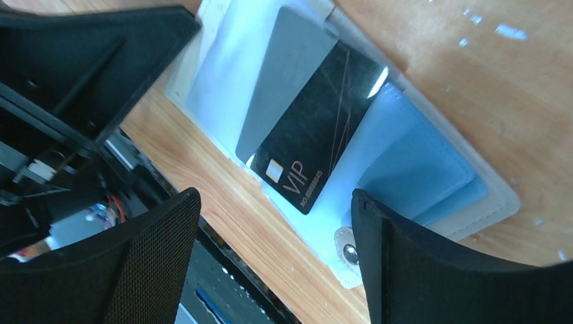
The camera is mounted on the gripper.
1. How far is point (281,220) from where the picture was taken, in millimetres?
205mm
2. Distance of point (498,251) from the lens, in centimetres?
12.8cm
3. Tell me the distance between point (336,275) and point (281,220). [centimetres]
4.5cm
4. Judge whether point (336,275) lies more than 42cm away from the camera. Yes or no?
No
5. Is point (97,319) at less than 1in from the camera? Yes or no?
No
